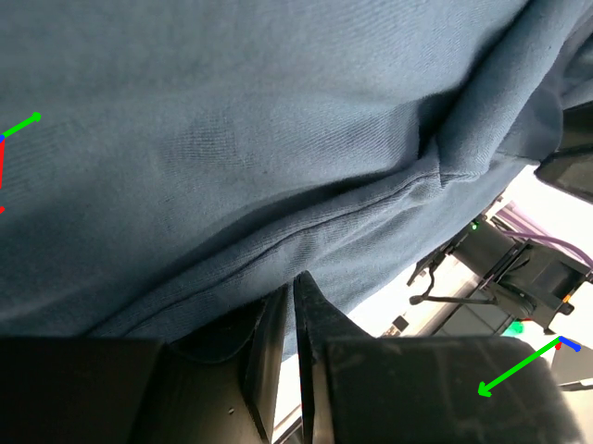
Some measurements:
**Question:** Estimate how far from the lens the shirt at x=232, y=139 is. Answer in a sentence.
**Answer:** That's 6.8 centimetres.

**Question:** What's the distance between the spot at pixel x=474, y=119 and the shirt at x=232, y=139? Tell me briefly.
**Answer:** roughly 7.5 centimetres

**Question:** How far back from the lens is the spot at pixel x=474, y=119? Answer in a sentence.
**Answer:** It's roughly 10.5 centimetres from the lens.

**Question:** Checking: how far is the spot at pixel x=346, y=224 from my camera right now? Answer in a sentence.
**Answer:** It's roughly 10.1 centimetres from the lens.

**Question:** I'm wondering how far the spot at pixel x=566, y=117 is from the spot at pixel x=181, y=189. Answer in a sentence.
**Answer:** That's roughly 16.9 centimetres.

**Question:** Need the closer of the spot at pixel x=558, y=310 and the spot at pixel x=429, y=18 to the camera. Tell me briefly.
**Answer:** Going with the spot at pixel x=429, y=18.

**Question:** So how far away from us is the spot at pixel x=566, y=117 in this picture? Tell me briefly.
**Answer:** Looks like 15.7 centimetres.

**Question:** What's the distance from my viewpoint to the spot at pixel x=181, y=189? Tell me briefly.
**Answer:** About 7.0 centimetres.

